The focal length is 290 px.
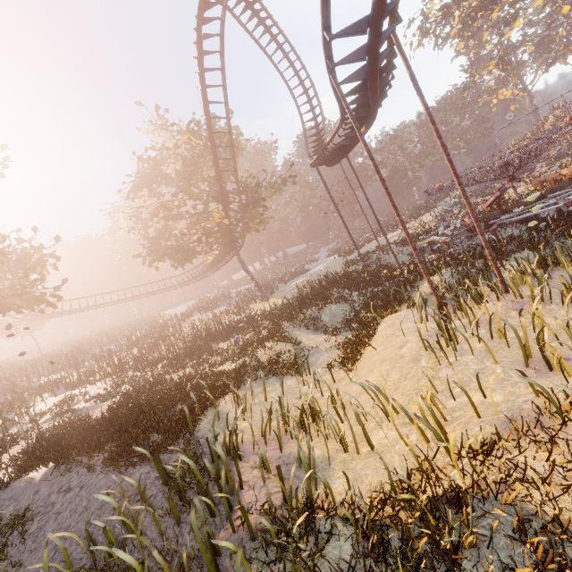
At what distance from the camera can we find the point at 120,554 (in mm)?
4051

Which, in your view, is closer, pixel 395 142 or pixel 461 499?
pixel 461 499

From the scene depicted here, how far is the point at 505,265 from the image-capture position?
42.2 feet

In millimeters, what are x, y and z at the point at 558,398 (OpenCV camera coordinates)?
(4420, 1822, 4645)

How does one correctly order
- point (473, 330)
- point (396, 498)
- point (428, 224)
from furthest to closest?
1. point (428, 224)
2. point (473, 330)
3. point (396, 498)

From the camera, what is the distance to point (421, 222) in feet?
109

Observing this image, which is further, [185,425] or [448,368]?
[185,425]

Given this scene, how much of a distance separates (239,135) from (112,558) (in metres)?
27.8

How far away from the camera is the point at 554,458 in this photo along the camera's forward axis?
386 cm

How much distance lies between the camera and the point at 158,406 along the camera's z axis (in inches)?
480

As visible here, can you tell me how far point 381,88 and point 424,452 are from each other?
1199cm

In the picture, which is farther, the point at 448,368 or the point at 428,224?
the point at 428,224

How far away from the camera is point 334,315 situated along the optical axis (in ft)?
56.1

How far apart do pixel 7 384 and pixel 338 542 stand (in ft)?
99.2

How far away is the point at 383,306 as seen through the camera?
15.7 m

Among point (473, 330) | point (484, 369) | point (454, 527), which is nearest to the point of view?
point (454, 527)

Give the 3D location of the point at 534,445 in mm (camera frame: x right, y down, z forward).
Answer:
(3876, 2484, 4453)

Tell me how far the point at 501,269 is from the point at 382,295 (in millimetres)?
6205

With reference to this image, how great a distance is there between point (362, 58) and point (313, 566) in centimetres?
1166

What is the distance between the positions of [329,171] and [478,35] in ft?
124

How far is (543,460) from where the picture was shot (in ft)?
13.8

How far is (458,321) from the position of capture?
31.2 feet

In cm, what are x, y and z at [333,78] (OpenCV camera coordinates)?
(158, -689, 948)
